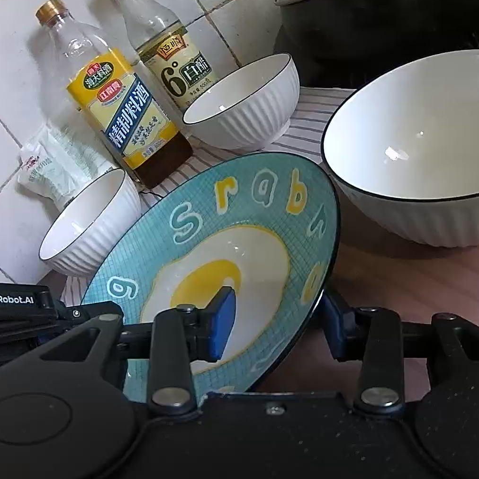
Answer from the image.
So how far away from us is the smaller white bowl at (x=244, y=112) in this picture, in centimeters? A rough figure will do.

Depth: 28 centimeters.

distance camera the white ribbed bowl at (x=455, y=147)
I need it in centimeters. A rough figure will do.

About 17 centimeters.

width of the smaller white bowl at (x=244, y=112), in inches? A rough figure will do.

Close to 4 inches.

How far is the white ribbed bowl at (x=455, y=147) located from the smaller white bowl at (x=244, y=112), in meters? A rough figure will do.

roughly 0.17 meters

